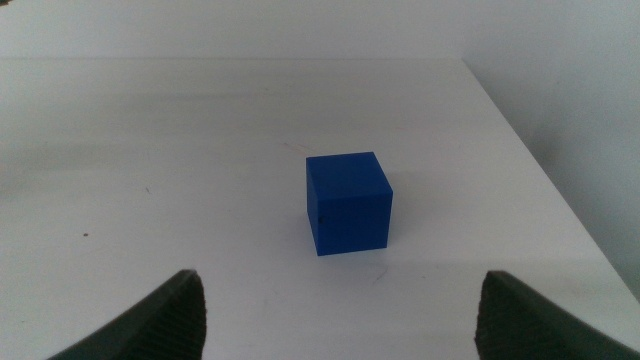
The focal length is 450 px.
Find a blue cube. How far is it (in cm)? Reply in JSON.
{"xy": [350, 193], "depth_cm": 28.8}
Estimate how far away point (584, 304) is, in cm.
27.5
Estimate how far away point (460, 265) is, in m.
0.304
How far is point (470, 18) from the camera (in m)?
0.591
